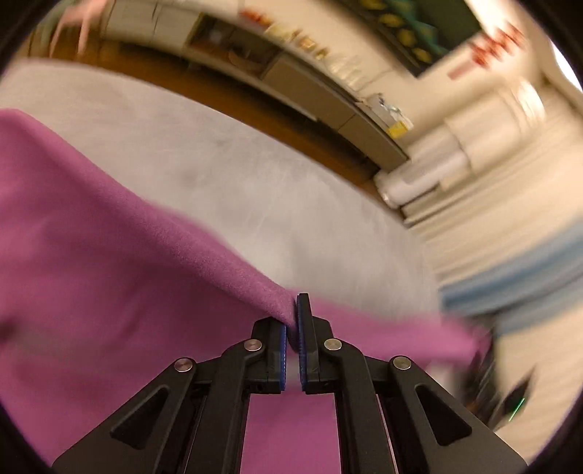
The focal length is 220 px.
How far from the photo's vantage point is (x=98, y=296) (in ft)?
0.39

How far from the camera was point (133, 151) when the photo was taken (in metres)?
0.21

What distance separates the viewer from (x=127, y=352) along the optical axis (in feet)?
0.39

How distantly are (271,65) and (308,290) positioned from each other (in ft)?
3.94

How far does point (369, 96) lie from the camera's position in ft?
4.40

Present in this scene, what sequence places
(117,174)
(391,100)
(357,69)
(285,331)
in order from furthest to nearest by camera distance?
(391,100), (357,69), (117,174), (285,331)

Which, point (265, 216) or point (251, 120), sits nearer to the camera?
point (265, 216)

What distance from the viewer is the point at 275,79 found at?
100.0 cm

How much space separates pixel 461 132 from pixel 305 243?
5.575 ft

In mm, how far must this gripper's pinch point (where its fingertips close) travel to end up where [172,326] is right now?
97

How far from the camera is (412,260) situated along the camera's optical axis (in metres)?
0.56

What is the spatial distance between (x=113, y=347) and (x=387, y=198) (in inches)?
77.00

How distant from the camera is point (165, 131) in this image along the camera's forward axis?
0.818ft

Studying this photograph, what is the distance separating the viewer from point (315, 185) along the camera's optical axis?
40.0cm

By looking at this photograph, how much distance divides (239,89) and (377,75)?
96.6 centimetres

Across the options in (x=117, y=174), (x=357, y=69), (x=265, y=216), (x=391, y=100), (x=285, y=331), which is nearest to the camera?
(x=285, y=331)

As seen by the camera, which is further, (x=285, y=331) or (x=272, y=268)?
(x=272, y=268)

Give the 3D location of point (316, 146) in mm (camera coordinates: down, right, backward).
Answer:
(-635, 188, -1406)

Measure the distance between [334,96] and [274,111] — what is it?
1.326 ft

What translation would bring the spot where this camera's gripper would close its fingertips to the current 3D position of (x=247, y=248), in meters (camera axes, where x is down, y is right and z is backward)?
(-0.026, -0.049, -0.134)

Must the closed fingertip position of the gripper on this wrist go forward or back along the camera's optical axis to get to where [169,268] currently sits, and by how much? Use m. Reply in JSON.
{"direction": "forward", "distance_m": 0.025}

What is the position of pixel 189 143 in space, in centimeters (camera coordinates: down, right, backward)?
(-13.6, -13.7, -26.8)

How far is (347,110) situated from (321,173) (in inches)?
40.13

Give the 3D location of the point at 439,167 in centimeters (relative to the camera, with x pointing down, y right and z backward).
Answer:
(-57.5, 117.1, -138.2)

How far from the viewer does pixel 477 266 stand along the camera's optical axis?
1.26m

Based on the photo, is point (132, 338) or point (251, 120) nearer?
point (132, 338)

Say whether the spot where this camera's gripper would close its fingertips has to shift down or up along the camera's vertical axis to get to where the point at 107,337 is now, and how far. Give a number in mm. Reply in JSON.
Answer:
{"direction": "down", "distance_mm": 36}
